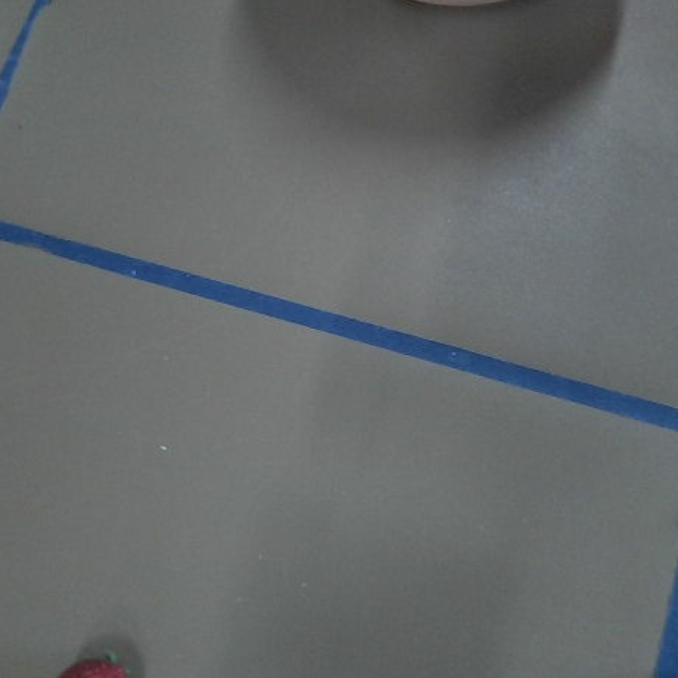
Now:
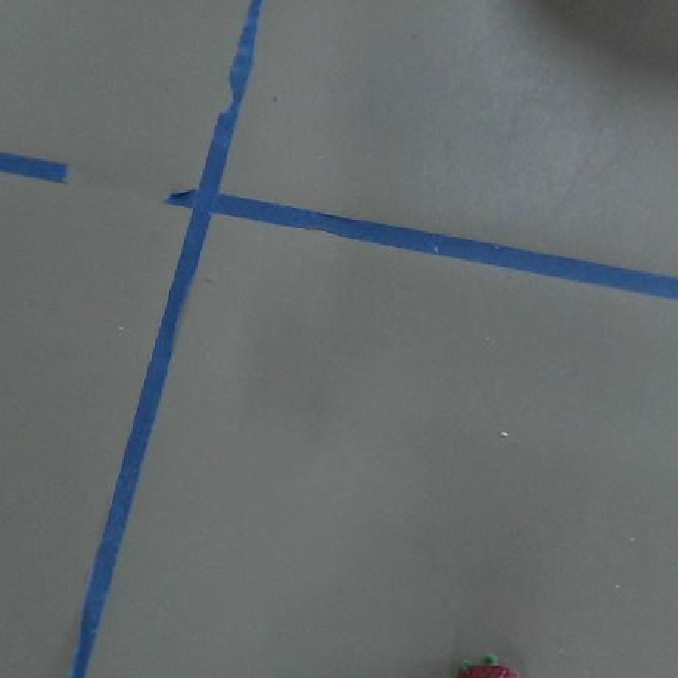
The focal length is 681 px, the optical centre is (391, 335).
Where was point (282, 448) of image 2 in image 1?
out of view
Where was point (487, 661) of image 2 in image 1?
[106, 658]
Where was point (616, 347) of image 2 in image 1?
[278, 375]
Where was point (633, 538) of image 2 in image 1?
[262, 554]
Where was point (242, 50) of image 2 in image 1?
[0, 82]
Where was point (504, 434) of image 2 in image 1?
[164, 446]
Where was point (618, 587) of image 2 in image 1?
[241, 599]
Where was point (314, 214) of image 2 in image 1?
[34, 233]
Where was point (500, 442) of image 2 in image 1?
[159, 454]
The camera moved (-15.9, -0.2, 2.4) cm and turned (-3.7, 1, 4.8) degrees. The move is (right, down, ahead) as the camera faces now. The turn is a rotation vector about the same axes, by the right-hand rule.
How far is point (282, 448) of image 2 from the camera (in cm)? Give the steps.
Match in image 1: out of view, so can't triangulate
Estimated depth ≈ 30.5 cm
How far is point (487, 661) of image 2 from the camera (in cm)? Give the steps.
Match in image 1: (106, 658)
Lens distortion: small
Corrected for the turn = (106, 658) rotated by (3.7, -1, -4.8) degrees = (126, 630)
Shift in x = 126 − 487 = -361 px
Pixels from centre = 126 − 391 = -265 px
Depth = (focal length × move right − pixels from centre × move ahead) ÷ shift = (681 × (-15.9) − (-265) × 2.4) ÷ (-361) = (-10827.9 − (-636)) ÷ (-361) = -10191.9 ÷ (-361) = 28.2 cm
